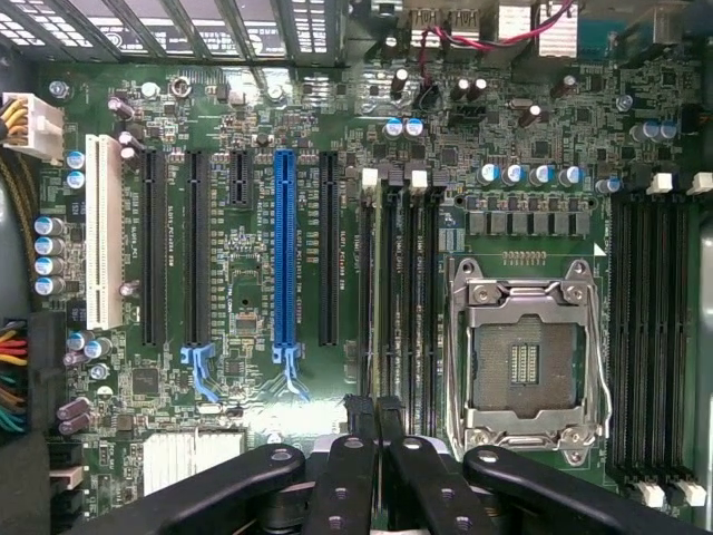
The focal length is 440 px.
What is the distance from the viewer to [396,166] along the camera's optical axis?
0.21 m

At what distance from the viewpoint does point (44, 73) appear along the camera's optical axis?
0.20m

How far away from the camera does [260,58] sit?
8.01 inches

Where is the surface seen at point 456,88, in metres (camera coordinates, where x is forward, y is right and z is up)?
(0.205, 0.047, 0.086)

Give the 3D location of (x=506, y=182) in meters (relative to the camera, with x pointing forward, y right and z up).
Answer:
(0.214, 0.074, 0.044)

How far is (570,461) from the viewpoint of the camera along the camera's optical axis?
0.720 ft

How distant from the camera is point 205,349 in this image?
201 mm

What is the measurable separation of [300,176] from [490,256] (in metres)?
0.10

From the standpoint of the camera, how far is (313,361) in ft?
0.70

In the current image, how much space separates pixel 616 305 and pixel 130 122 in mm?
254

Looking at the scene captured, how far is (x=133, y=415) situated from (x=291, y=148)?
0.15 m

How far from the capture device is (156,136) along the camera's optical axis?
0.679ft

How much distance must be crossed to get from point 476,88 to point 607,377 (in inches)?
6.15

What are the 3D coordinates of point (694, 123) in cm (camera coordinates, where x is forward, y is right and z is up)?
(22.0, 17.2, 7.6)

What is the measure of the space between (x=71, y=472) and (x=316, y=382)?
0.12m

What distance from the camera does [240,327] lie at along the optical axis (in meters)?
0.21

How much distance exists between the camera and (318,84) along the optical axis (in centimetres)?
21.1

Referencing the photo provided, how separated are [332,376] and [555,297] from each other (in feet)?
0.38
